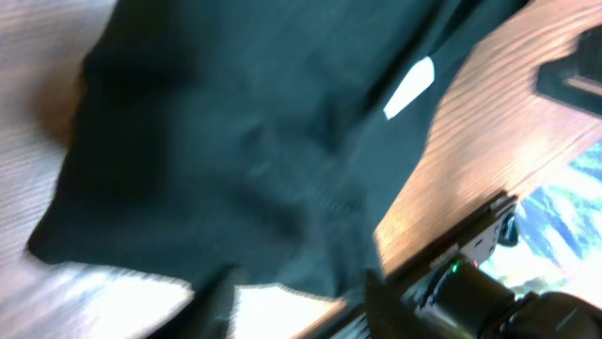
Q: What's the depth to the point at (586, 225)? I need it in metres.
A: Roughly 0.722 metres
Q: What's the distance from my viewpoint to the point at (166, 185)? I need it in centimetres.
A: Roughly 15.1 centimetres
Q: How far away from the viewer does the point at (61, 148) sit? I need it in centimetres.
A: Roughly 13.4 centimetres
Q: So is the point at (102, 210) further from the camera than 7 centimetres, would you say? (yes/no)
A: Yes
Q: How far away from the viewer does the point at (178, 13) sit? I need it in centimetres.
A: Roughly 13.0 centimetres
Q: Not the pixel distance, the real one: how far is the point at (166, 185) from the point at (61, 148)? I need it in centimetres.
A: Roughly 4.6 centimetres
